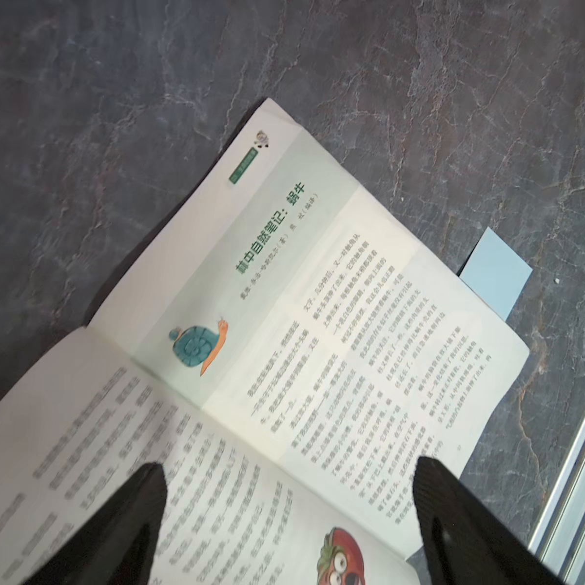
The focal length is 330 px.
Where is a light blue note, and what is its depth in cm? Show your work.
Pixel: (494, 274)
Endpoints: (472, 251), (519, 296)
Span in pixels = √((519 − 472)² + (296 − 251)²) = 65 px
Physical span ≈ 5.2 cm
Distance from the camera = focal length × physical span ÷ span in pixels = 330 × 5.2 ÷ 65 = 26.4 cm
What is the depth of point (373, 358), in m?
0.226
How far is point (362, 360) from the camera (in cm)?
22.4
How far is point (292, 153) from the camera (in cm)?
21.2
